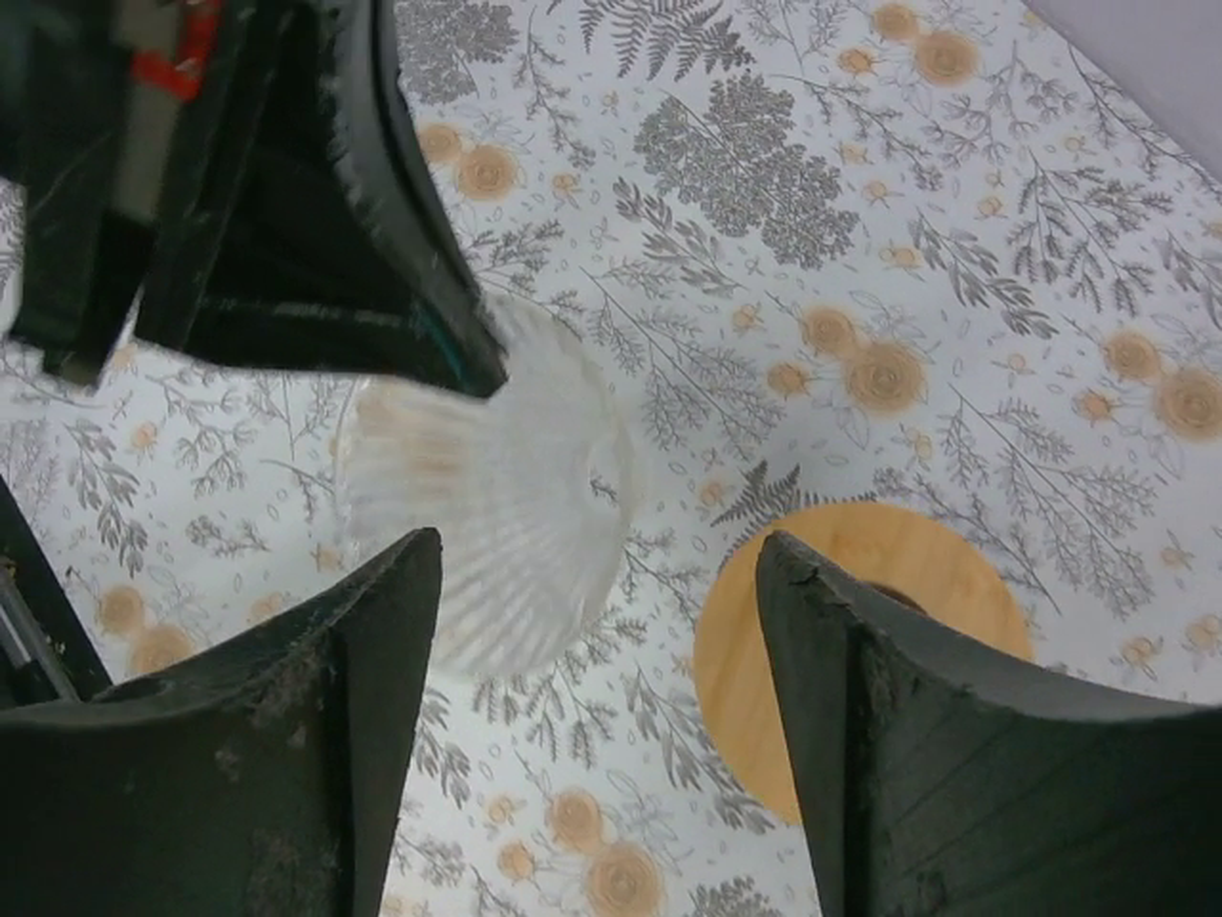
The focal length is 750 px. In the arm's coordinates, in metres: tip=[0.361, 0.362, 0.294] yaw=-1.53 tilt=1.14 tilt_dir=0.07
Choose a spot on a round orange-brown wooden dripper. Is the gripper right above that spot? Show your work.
Round orange-brown wooden dripper: pixel (902, 553)
Spot straight below the gripper: (629, 617)
Gap right in the image ≈ 0.104 m
Gap up in the image ≈ 0.014 m
Image right, in the arm's axes = (cos(yaw), sin(yaw)) = (cos(-1.53), sin(-1.53)) = (0.041, -0.999)
Image up, in the arm's axes = (-sin(yaw), cos(yaw)) = (0.999, 0.041)
Move = gap right × image right + gap up × image up = 0.104 × (0.041, -0.999) + 0.014 × (0.999, 0.041) = (0.018, -0.103) m
Target = tip + move = (0.361, 0.362) + (0.018, -0.103) = (0.379, 0.259) m
Length of the move = √(0.018² + (-0.103)²) = 0.105 m
Lined up (within 0.02 m)? 0.105 ≥ 0.02, so no
